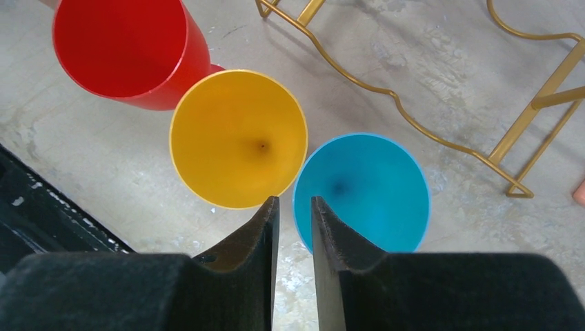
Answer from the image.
If image x increased to the left instead, would the x of the yellow cup @ x=238, y=134 minus the x of the red cup @ x=128, y=43 be positive or negative? Return JSON.
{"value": "negative"}

Suppose you trimmed away the right half of the picture. Would most of the red cup @ x=128, y=43 remain? Return JSON.
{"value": "yes"}

In image coordinates where y increases downward, which object has the smaller y value: the yellow cup @ x=238, y=134 or the red cup @ x=128, y=43? Return JSON.
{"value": "the red cup"}

Gripper's leading side when heading for the yellow cup @ x=238, y=134, camera view: right or left? Return JSON.
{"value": "left"}

